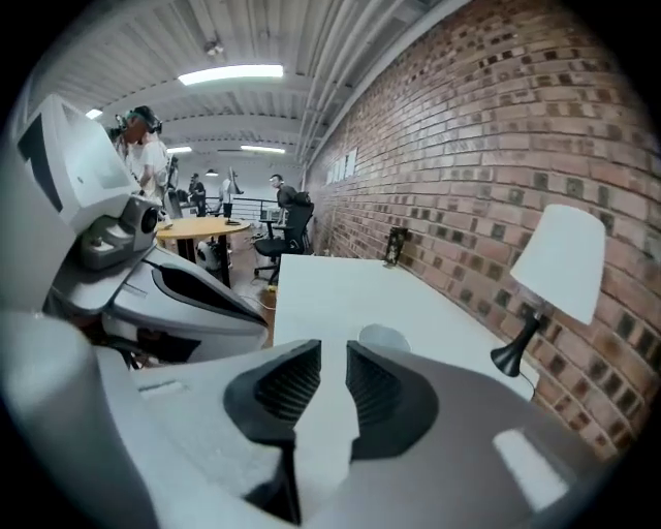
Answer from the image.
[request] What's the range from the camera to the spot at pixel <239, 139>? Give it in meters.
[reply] 3.688 m.
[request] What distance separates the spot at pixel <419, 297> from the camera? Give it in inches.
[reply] 20.2 in.
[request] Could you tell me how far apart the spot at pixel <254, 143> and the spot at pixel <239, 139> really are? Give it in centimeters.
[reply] 54.0 cm.
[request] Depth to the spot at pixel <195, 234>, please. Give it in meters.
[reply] 0.894 m.
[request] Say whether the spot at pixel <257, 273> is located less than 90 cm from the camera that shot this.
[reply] No.
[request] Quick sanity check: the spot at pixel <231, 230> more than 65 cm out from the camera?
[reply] Yes.
